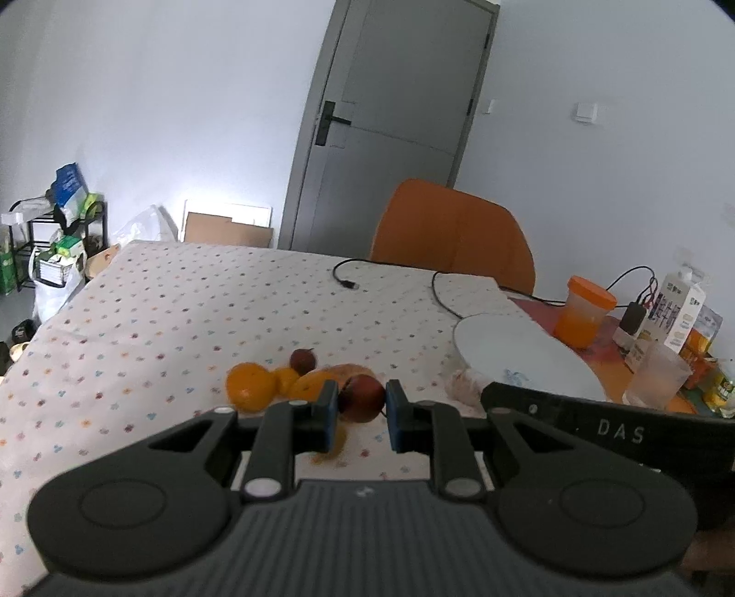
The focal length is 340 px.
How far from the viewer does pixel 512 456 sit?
68 millimetres

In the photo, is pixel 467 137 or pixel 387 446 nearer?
pixel 387 446

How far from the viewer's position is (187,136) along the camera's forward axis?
1376 mm

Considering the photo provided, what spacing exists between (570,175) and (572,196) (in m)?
0.088

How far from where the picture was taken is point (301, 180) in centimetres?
162.6

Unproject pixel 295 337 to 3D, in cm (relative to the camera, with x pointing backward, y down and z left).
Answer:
(-35.7, 3.3, 7.4)

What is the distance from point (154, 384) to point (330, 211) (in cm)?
160.5

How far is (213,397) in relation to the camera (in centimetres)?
25.1

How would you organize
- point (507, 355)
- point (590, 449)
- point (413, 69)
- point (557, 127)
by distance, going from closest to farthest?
point (590, 449)
point (507, 355)
point (557, 127)
point (413, 69)

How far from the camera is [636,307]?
1.907 ft

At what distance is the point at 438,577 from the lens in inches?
1.46

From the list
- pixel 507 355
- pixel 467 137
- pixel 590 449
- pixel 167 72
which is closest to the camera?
pixel 590 449

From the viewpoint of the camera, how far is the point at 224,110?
1368 millimetres

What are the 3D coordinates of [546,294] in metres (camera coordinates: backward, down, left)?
(-1.162, -0.048, -0.684)

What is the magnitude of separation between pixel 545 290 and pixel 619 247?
368 mm

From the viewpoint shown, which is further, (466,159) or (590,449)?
(466,159)

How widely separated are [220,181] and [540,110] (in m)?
1.550

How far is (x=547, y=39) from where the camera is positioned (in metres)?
1.018

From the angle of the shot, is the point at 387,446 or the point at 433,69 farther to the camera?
the point at 433,69

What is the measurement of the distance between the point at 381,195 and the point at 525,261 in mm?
1080

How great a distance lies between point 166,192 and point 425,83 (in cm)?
146.3

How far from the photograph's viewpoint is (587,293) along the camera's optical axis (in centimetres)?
49.3

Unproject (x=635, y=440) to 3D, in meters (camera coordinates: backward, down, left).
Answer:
(-0.085, 0.047, -0.095)
